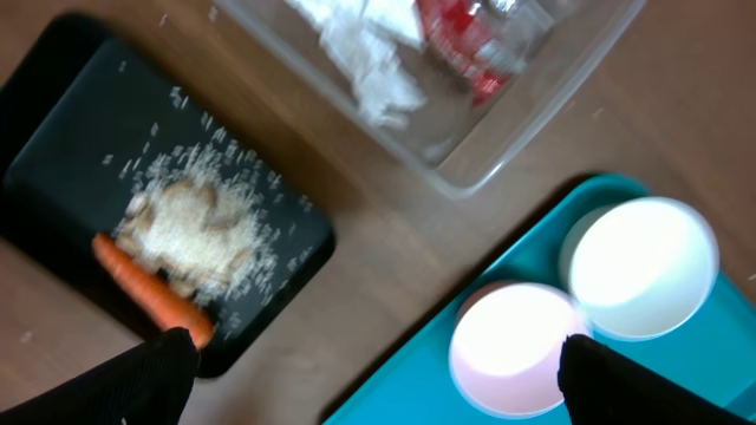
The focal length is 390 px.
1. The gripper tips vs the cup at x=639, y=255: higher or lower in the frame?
lower
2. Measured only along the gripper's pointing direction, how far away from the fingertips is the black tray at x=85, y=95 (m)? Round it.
0.26 metres
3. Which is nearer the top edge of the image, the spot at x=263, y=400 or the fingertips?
the fingertips
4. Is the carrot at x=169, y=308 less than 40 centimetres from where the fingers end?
yes
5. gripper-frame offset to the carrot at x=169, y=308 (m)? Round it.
0.18 metres to the left, 0.15 metres down, 0.19 metres forward
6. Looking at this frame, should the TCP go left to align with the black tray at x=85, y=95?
yes
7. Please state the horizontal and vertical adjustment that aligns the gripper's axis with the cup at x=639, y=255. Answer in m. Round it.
0.23 metres to the right, 0.11 metres down
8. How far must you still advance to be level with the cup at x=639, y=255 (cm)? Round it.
22 centimetres
